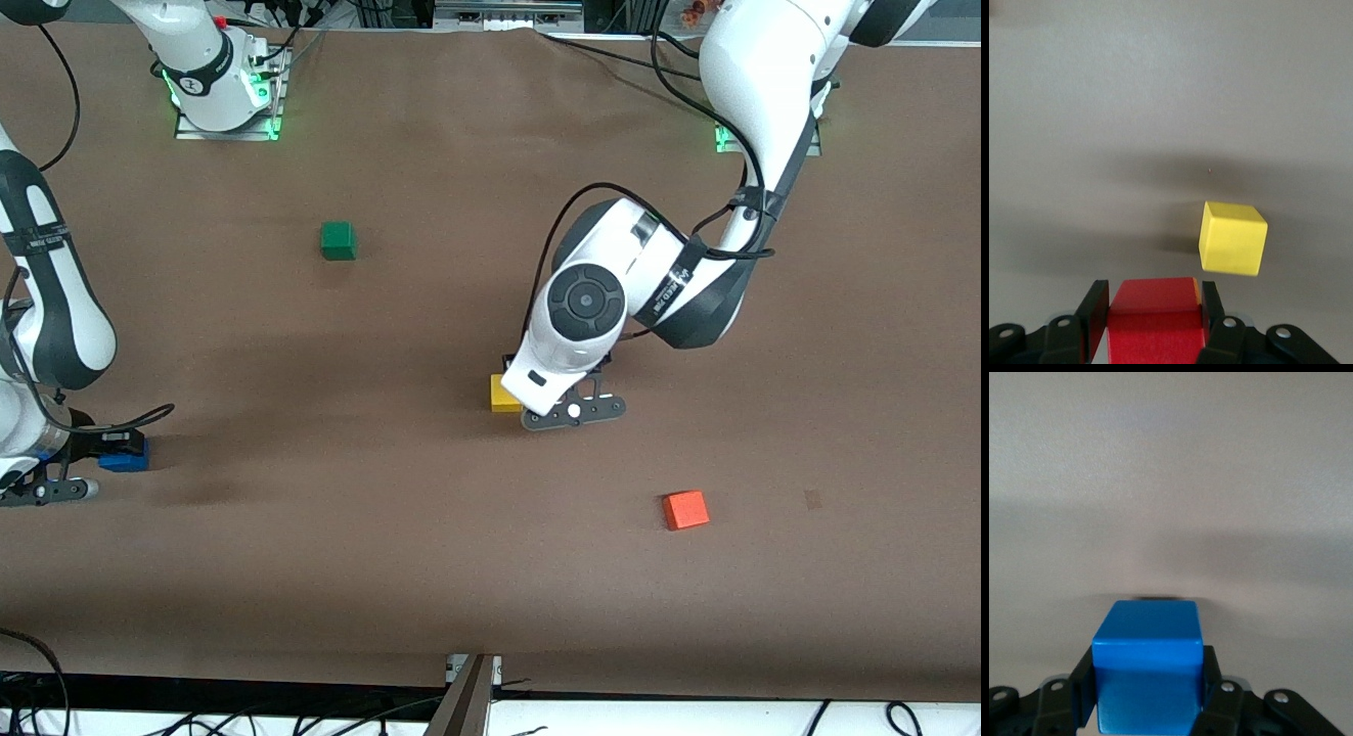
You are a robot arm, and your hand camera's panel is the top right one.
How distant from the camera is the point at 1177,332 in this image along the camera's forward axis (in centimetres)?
14.0

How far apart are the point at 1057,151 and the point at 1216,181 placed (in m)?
0.15

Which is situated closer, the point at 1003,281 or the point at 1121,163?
the point at 1121,163

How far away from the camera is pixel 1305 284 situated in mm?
315

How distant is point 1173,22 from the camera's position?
25.3 cm

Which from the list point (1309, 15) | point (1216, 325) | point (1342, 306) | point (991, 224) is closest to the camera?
point (1216, 325)

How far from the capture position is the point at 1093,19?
0.828 feet

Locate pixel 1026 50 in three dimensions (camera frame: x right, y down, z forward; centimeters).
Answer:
(-12.7, -11.6, 25.8)

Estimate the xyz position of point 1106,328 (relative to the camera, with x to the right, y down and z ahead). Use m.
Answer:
(-0.033, 0.074, 0.148)

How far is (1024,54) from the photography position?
0.849 ft

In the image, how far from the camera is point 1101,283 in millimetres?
152

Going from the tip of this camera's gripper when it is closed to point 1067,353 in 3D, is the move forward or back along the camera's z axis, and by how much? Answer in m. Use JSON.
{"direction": "back", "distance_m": 0.074}

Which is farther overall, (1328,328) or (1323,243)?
(1328,328)

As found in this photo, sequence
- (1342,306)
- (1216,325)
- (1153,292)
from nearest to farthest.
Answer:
(1216,325) → (1153,292) → (1342,306)

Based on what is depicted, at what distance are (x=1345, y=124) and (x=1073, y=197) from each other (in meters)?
0.27

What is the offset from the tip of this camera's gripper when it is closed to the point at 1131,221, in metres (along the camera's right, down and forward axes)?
(-0.030, -0.025, 0.133)

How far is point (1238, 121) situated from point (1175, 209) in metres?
0.10

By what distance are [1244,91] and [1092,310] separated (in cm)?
22.1

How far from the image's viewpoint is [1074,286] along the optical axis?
0.31 m

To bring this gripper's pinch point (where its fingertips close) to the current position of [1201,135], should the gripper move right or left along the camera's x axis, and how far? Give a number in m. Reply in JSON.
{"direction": "right", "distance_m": 0.038}

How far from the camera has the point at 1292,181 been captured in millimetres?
287

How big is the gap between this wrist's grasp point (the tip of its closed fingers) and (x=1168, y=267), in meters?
0.15

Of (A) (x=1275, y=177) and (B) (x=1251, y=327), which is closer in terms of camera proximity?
(B) (x=1251, y=327)

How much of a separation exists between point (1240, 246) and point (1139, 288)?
4.49 inches

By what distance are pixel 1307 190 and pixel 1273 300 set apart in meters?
0.13

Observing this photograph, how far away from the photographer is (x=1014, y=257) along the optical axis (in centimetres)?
30.6

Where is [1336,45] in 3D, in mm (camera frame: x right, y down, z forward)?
(146, -121, 257)
